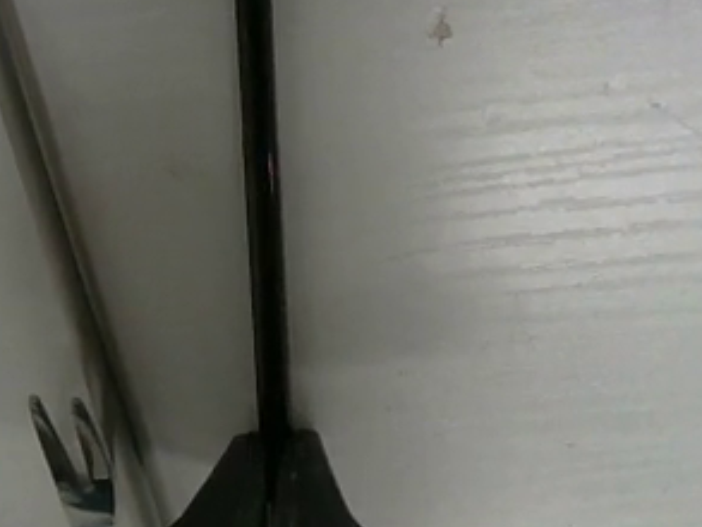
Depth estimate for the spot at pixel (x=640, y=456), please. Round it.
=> 15 centimetres
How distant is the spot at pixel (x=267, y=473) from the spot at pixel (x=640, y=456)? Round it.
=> 6 centimetres
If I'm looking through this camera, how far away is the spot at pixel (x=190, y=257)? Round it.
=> 13 centimetres
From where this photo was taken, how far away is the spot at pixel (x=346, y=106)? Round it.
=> 12 centimetres
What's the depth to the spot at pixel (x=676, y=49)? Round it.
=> 12 centimetres
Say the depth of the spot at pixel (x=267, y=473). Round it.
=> 13 centimetres
